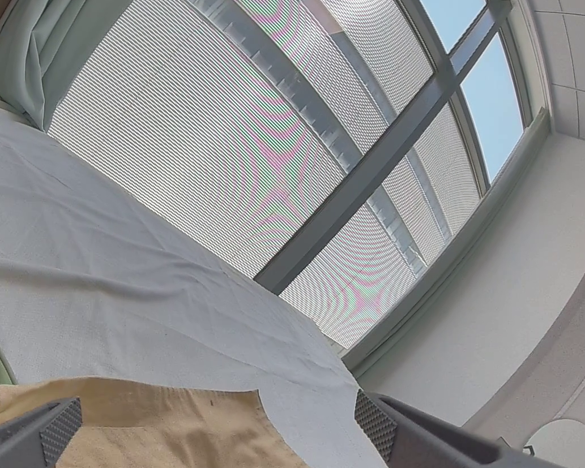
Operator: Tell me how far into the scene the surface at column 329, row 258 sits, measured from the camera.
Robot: About 1.682 m.
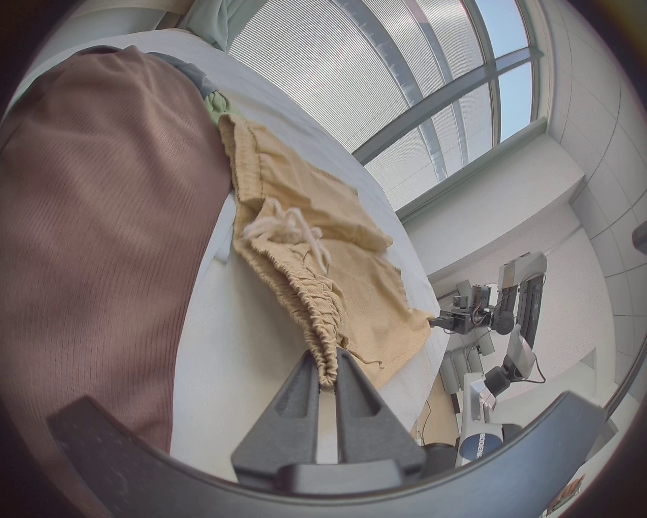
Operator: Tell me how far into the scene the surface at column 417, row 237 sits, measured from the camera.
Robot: About 2.023 m.
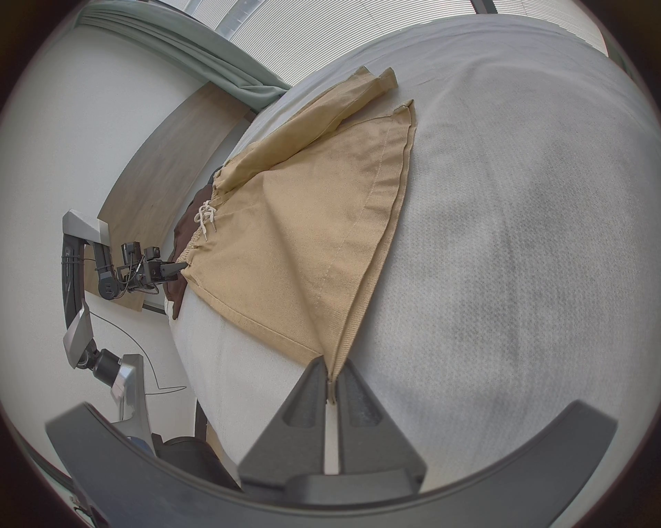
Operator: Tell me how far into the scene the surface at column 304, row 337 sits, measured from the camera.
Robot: About 0.109 m.
